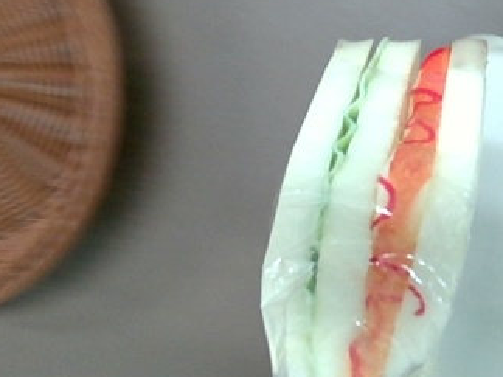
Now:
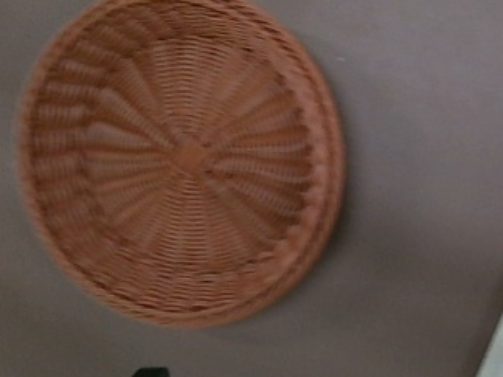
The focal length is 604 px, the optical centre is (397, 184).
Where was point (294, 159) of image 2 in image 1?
[68, 60]
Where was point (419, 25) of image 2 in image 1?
out of view
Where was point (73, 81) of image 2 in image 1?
out of view
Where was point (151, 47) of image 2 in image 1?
out of view
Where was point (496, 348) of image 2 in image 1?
hidden
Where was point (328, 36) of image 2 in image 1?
out of view
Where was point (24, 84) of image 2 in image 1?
out of view
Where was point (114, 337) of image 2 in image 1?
out of view
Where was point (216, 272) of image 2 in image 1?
out of view
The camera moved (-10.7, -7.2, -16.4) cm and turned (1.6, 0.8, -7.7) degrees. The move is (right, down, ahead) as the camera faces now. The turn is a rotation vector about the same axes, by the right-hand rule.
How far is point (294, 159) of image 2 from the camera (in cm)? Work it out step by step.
Same point in image 1: (68, 60)
Lens distortion: small
Without the rotation = (68, 60) rotated by (-1.6, -0.8, 7.7) degrees = (78, 33)
Parallax in x = 78 − 294 = -216 px
Pixels from centre = 78 − 397 = -319 px
Depth = (focal length × move right − pixels from centre × move ahead) / parallax = (604 × (-10.7) − (-319) × (-16.4)) / (-216) = (-6462.8 − 5231.6) / (-216) = -11694.4 / (-216) = 54.1 cm
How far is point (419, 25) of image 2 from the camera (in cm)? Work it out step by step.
Same point in image 1: out of view, so can't triangulate
Estimated depth ≈ 53.4 cm
